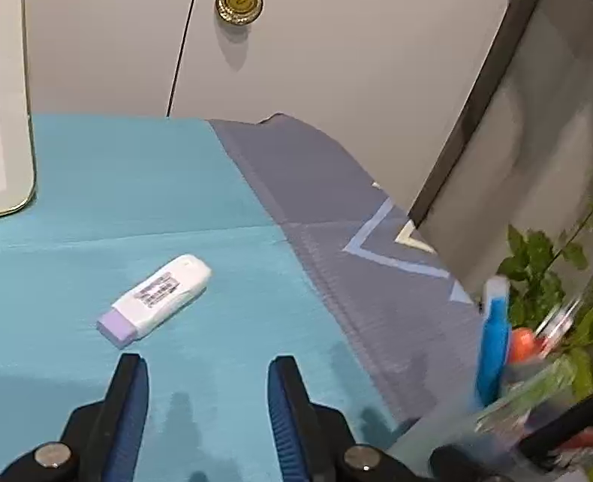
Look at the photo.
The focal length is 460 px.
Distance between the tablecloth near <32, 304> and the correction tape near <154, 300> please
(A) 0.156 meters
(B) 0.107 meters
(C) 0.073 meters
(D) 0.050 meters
(C)
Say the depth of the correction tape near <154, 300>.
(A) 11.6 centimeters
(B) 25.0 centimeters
(B)
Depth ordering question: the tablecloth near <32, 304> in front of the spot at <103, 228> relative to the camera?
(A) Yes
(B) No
(A)
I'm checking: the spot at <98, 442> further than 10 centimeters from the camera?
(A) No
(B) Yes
(A)
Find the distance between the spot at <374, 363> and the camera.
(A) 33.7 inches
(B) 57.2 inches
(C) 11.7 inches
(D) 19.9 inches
(C)
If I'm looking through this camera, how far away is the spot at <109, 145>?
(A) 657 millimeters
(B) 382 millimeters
(B)
